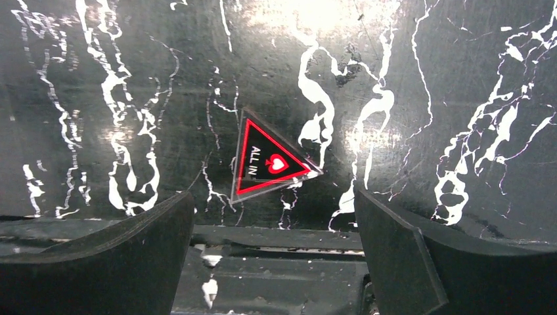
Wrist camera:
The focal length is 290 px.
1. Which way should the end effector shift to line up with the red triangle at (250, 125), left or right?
Left.
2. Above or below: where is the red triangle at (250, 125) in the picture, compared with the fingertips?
Above.
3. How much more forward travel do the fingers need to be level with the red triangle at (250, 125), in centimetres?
About 6.0 cm.
